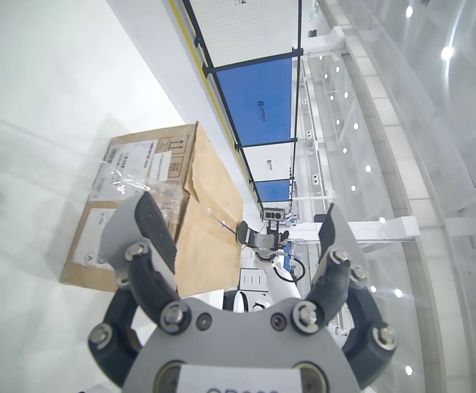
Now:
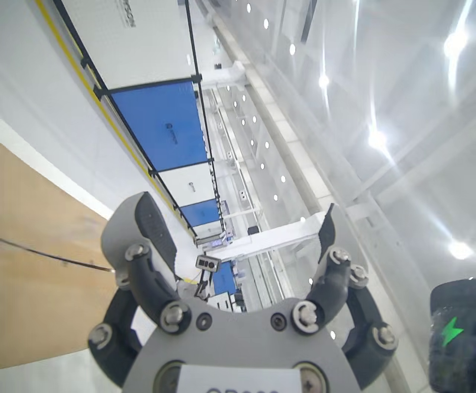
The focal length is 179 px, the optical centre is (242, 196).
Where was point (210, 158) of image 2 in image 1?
[293, 138]
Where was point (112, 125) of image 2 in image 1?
[211, 101]
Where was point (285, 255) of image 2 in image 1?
hidden
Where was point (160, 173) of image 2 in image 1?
[244, 148]
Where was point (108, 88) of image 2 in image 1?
[214, 66]
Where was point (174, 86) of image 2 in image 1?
[273, 62]
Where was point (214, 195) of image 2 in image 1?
[288, 176]
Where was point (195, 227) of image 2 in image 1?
[264, 203]
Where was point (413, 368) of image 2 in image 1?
out of view
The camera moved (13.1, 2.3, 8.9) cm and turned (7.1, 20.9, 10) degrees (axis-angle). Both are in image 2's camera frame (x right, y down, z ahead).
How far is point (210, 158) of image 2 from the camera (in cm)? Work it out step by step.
Same point in image 1: (293, 138)
Lens distortion: small
Corrected for the turn = (293, 138) rotated by (-7.1, -20.9, -10) degrees = (218, 161)
Disparity in x = 218 − 210 = 8 px, too small to triangulate
Depth by eye ≈ 309.2 cm
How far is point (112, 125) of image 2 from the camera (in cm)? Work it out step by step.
Same point in image 1: (211, 101)
Lens distortion: too large to triangulate
Depth by eye ≈ 205.0 cm
